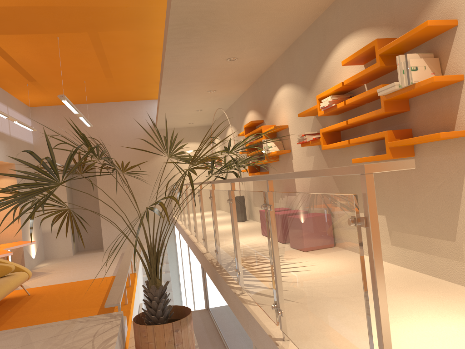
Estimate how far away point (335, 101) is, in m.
3.998
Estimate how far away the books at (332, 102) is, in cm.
399.3
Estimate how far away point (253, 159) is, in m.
7.321
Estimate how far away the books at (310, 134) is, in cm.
468.7
